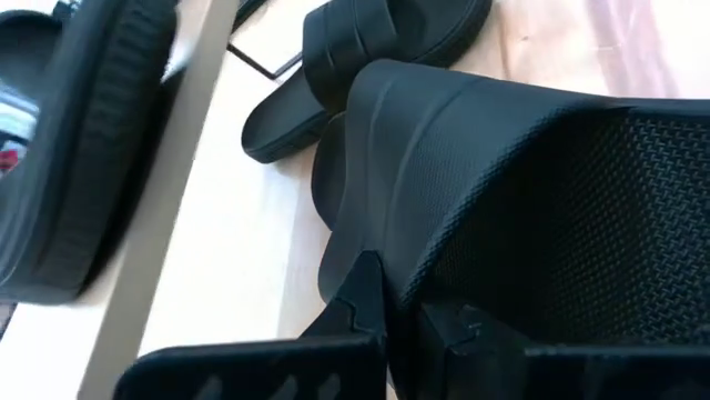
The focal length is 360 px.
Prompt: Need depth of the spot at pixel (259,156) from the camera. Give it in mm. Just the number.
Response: 361

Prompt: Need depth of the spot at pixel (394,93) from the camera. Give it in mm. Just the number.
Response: 117

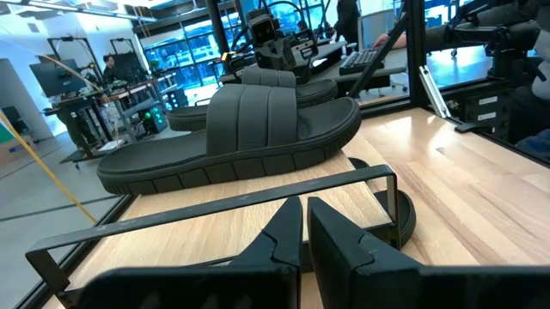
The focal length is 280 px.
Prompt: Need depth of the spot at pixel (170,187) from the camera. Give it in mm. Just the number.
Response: 250

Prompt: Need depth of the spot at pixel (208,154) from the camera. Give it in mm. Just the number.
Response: 236

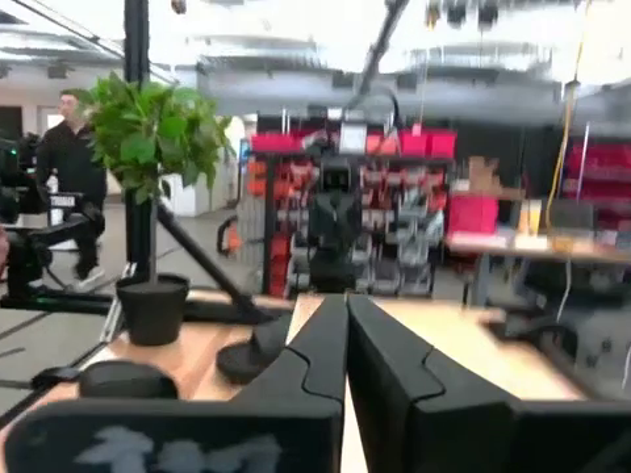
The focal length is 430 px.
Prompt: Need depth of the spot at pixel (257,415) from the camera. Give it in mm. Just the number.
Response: 34

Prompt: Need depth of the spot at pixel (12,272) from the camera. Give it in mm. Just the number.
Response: 777

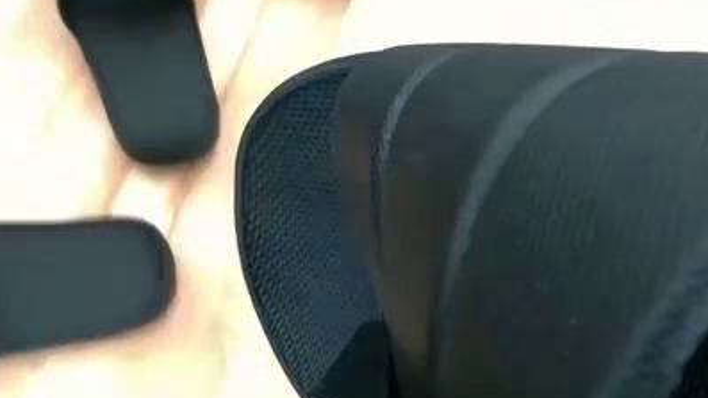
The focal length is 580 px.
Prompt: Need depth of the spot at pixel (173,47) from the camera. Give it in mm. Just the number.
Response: 469

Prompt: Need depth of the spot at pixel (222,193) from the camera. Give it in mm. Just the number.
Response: 450

